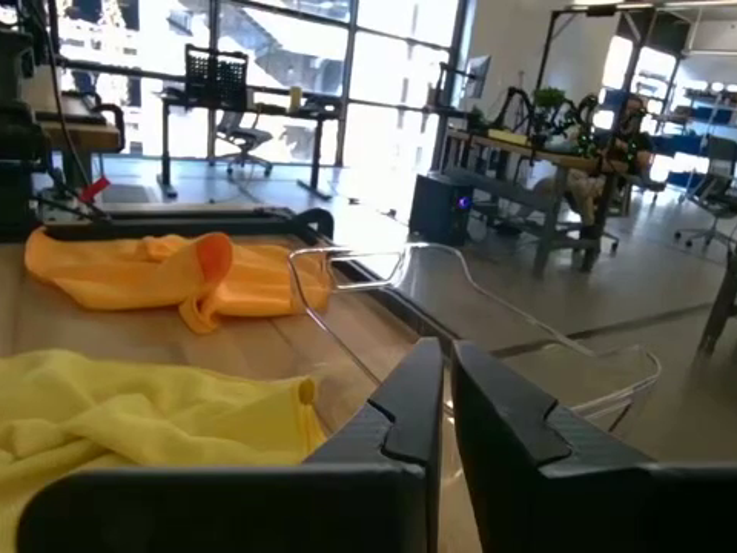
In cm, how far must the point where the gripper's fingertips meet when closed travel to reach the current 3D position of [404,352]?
38.7

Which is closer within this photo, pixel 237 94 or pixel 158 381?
pixel 158 381

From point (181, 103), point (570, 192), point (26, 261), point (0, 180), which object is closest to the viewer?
point (26, 261)

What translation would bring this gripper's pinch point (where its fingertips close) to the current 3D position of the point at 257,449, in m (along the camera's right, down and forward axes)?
(-0.092, 0.095, 0.226)

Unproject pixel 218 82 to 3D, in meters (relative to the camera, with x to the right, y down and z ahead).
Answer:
(-1.071, -1.403, 3.684)

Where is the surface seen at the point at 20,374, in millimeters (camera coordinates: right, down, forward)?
(-258, 73, 392)

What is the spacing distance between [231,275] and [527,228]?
3.212 meters

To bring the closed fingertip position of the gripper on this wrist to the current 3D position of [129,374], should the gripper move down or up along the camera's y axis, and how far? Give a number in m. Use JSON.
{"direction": "down", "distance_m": 0.058}

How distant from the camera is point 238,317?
20.57 inches

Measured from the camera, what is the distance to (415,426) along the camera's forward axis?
6.7 cm

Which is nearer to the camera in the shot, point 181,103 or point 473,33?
point 181,103

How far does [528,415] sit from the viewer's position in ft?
0.228

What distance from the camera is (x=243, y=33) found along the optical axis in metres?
4.007

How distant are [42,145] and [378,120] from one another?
4223 mm

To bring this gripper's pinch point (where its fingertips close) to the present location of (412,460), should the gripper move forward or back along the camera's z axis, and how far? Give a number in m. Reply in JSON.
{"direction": "back", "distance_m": 0.050}

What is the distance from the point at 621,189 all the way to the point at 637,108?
0.677 meters

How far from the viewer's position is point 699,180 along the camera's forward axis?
4.077m

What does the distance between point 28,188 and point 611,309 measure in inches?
118.95

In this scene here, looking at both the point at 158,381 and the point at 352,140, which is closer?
the point at 158,381

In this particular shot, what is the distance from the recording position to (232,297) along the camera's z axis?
50.9cm

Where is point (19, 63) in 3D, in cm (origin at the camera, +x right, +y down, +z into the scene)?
(-44.9, -27.5, 67.7)

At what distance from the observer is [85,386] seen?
15.18 inches

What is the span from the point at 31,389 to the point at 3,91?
1.443 ft

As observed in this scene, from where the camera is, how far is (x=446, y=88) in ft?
13.733

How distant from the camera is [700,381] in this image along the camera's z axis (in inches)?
89.04

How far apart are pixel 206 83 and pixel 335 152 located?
1288 millimetres

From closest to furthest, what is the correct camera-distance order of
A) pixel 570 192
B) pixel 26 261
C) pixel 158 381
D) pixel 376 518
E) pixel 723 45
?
pixel 376 518 → pixel 158 381 → pixel 26 261 → pixel 570 192 → pixel 723 45
